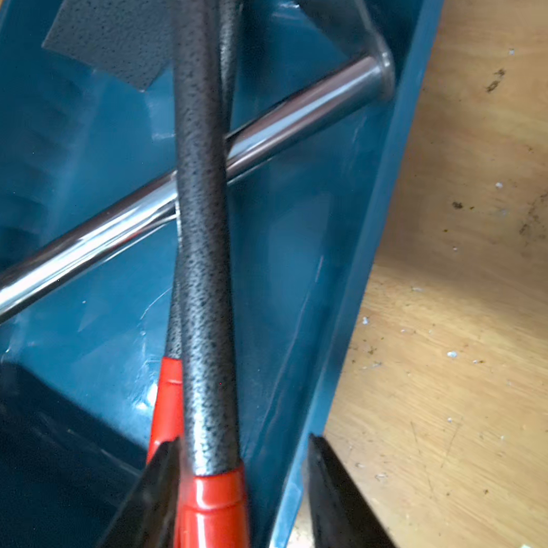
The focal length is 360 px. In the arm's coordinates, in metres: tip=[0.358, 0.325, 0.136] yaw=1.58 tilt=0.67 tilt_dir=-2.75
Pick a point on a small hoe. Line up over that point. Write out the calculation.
Small hoe: at (204, 250)
Spot straight below the gripper: (293, 381)
Offset right in the image ≈ -0.021 m
Offset up in the image ≈ 0.059 m
Image right, in the arm's axes = (cos(yaw), sin(yaw)) = (cos(1.58), sin(1.58)) = (-0.009, 1.000)
Image up, in the arm's axes = (-sin(yaw), cos(yaw)) = (-1.000, -0.009)
Move = offset right × image right + offset up × image up = -0.021 × (-0.009, 1.000) + 0.059 × (-1.000, -0.009) = (-0.059, -0.022) m
Target = tip + move = (0.358, 0.325) + (-0.059, -0.022) = (0.299, 0.303) m
Distance to move = √((-0.059)² + (-0.022)²) = 0.063 m
Lined up before moving (within 0.02 m)? 0.063 ≥ 0.02, so no
